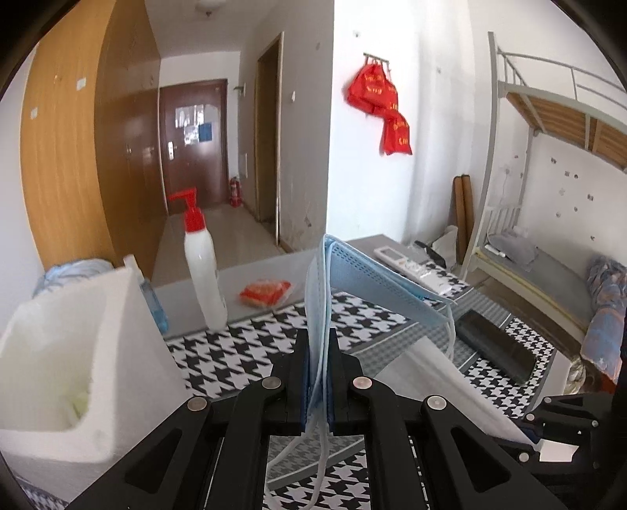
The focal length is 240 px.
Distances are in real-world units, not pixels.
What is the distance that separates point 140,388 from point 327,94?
1446 mm

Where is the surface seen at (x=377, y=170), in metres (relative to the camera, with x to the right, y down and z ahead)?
(0.399, -0.658, 1.417)

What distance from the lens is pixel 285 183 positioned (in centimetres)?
186.0

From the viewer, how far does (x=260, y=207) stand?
8.891ft

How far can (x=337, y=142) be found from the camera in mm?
1205

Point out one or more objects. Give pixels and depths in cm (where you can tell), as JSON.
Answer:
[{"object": "bunk bed", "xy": [549, 118]}, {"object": "white pump bottle", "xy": [202, 267], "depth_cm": 27.6}, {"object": "face mask", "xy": [365, 275], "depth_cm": 13.3}, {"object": "white foam box", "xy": [78, 334]}, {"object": "red packet", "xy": [267, 292], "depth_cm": 37.6}]

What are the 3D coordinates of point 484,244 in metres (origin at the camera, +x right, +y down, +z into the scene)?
(1.088, -0.183, 1.271)

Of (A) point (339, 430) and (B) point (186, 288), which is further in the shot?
(B) point (186, 288)

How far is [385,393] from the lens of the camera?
71 mm

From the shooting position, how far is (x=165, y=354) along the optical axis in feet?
0.651

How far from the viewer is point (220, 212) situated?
318.5 cm

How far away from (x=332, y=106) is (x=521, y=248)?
1448mm

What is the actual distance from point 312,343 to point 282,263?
0.412 metres

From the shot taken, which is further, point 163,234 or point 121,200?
point 163,234

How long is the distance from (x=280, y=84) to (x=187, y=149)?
2.073m

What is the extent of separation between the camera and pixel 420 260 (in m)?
0.529

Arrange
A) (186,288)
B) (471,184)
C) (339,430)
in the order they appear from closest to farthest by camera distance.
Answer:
(339,430), (186,288), (471,184)

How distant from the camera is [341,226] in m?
1.507
